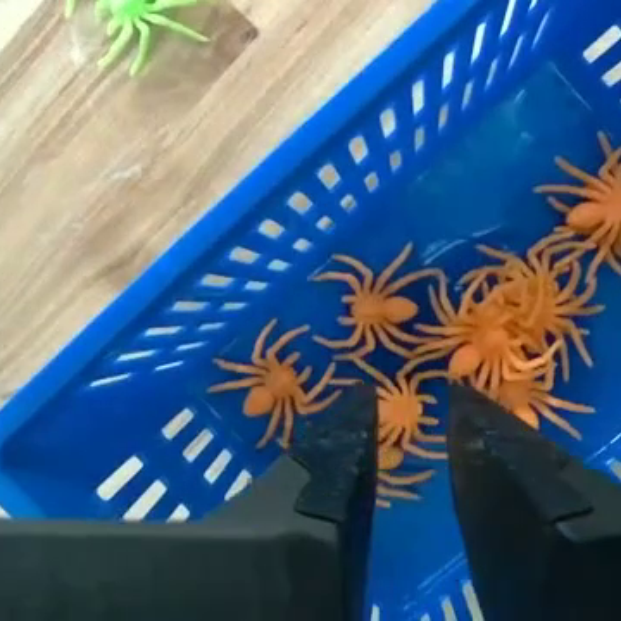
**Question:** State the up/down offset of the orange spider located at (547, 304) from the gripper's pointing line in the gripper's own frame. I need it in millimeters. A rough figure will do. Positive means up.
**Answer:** 12

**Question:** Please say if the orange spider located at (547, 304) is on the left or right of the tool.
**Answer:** right

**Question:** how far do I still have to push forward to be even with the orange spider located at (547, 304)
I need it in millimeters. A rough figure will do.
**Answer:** 31

